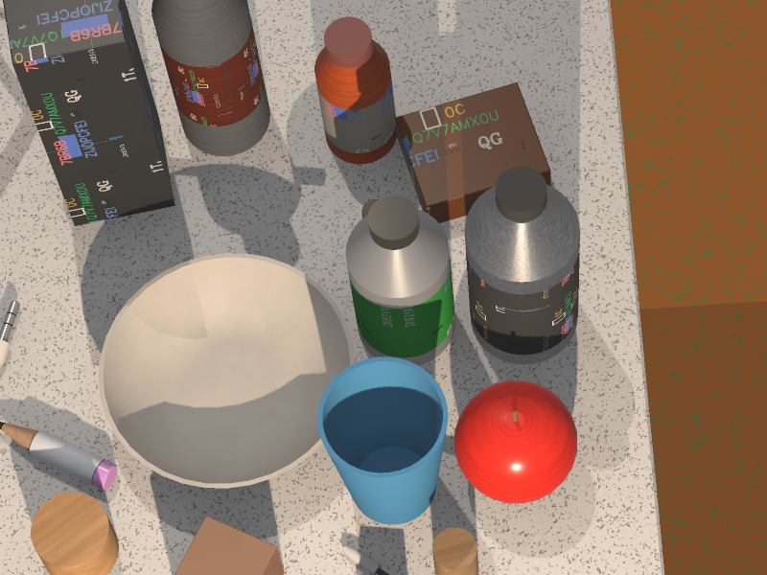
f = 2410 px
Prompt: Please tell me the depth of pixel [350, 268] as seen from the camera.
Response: 1.45 m

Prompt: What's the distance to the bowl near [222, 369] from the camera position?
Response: 1.54 m

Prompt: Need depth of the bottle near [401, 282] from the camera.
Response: 1.44 m

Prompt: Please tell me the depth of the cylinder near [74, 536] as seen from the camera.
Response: 1.46 m

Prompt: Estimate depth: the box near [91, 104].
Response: 1.47 m

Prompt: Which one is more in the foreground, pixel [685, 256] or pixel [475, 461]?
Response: Pixel [475, 461]

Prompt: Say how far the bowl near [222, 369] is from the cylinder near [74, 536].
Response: 0.15 m

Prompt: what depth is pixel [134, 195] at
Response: 1.57 m

